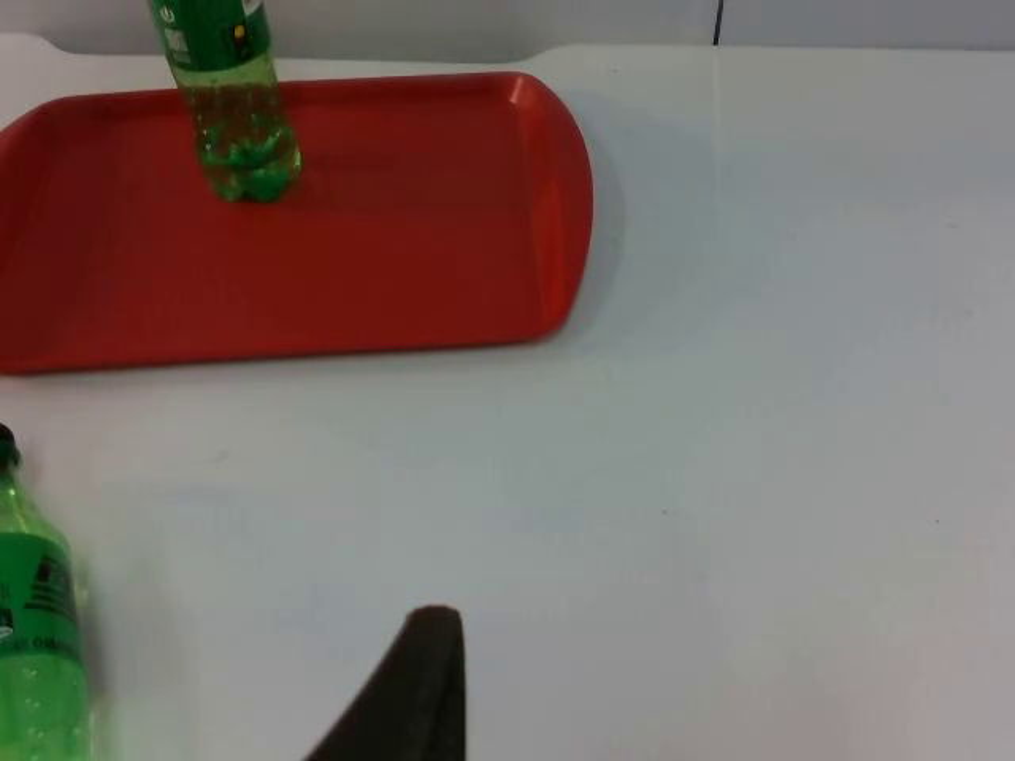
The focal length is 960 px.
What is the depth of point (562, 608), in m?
0.43
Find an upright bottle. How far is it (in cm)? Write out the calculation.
Position in the image: (232, 97)
Edge pixels: (187, 106), (278, 84)
Apparent size = √((278 - 187)² + (106 - 84)²) = 94 px
Actual size ≈ 5.4 cm
Distance from the camera = focal length · actual size / apparent size = 960 · 5.4 / 94 = 55.1 cm
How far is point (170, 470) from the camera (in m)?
0.49
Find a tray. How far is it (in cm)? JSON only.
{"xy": [395, 238], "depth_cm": 59.1}
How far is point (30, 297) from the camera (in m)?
0.57
